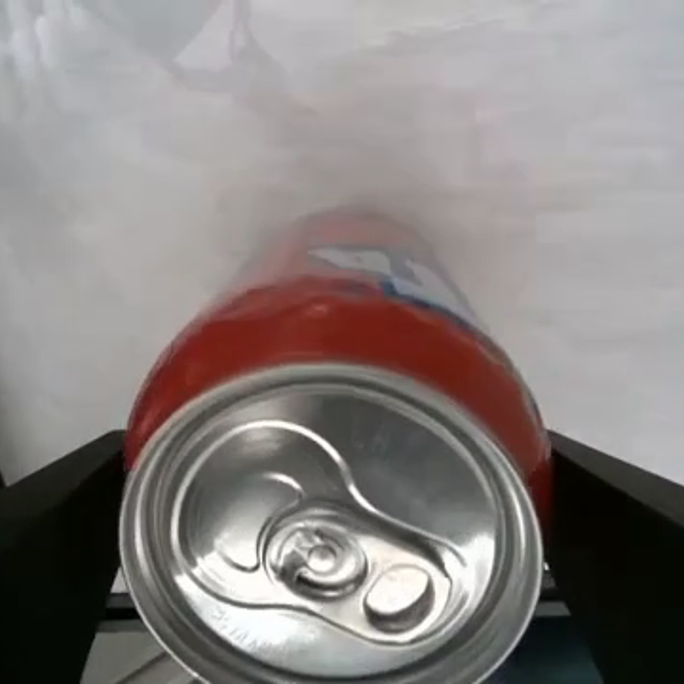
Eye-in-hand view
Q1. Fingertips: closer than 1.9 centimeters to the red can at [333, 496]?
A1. No.

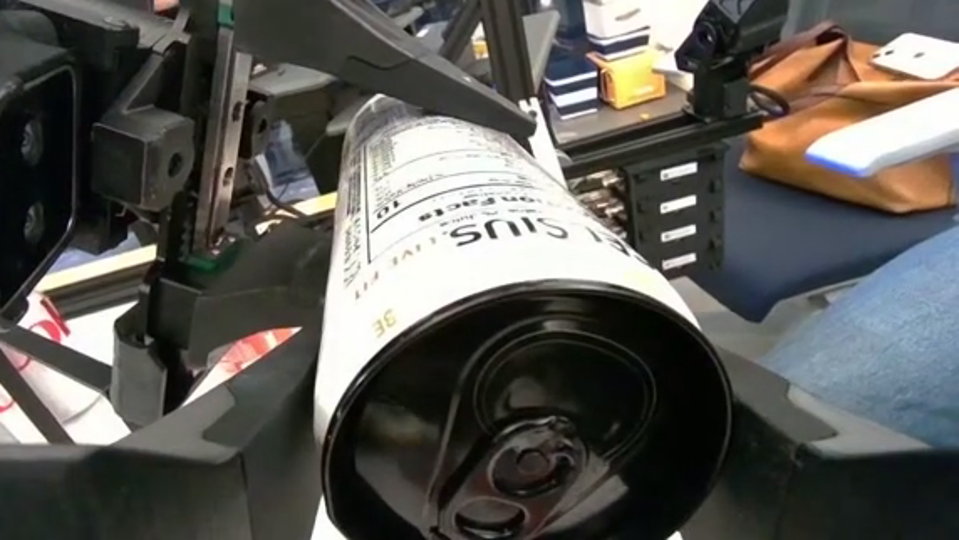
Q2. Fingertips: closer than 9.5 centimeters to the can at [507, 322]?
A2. Yes.

